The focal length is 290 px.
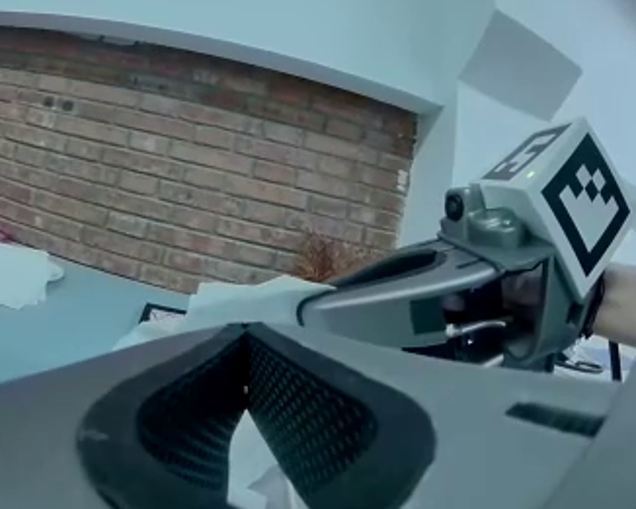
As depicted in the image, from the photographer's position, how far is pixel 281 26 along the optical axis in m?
0.599

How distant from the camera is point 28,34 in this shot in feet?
1.503

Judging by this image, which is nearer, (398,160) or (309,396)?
(309,396)

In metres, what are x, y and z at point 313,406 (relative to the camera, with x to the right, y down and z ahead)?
(0.000, 0.041, 0.080)

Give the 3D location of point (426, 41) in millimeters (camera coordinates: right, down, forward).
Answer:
(354, -592, 732)

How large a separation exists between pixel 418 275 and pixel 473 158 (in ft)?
2.376

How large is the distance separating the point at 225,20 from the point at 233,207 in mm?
500

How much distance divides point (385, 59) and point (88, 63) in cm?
86.7

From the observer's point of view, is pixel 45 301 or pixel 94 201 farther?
pixel 94 201

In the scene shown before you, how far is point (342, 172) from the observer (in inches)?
33.27

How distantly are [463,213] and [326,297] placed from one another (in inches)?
4.15

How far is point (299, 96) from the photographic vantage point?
30.38 inches

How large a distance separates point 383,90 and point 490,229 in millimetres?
711

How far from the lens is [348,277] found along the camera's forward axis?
0.653ft

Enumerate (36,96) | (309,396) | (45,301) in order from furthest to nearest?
(36,96) → (45,301) → (309,396)

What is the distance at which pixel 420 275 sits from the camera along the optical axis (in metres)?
0.168

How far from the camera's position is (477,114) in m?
0.738

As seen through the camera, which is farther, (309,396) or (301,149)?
(301,149)

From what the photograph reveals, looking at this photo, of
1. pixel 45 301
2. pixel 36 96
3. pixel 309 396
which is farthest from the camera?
pixel 36 96

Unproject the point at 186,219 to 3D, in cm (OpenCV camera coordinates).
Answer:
(-34.8, -8.5, 73.1)

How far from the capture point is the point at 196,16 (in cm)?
52.8

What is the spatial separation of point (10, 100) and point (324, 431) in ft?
3.637

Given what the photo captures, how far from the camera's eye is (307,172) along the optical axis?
2.668 ft
